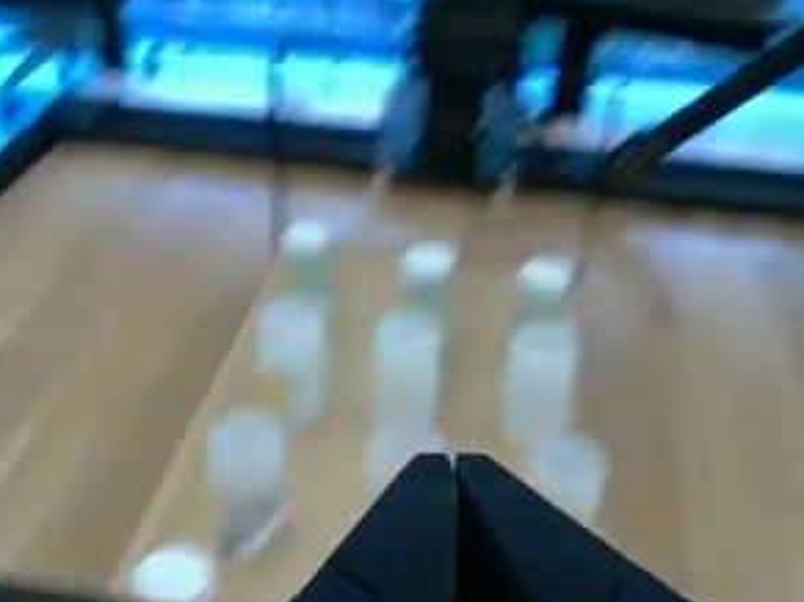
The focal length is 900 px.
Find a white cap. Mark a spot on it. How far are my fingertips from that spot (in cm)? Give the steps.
Where the fingertips would meet: at (453, 503), depth ~ 11.0 cm
White cap: at (175, 573), depth ~ 29.8 cm
Forward = object depth - fingertip depth = 29.8 - 11.0 = 18.8 cm
Right of the fingertips ~ -7.5 cm
Down from the fingertips ~ 5.6 cm
Total distance = sqrt(forward**2 + right**2 + down**2) = sqrt(18.8**2 + (-7.5)**2 + 5.6**2) = 21.0 cm
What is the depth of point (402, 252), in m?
0.583
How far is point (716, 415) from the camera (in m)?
0.526
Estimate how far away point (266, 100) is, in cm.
86.1
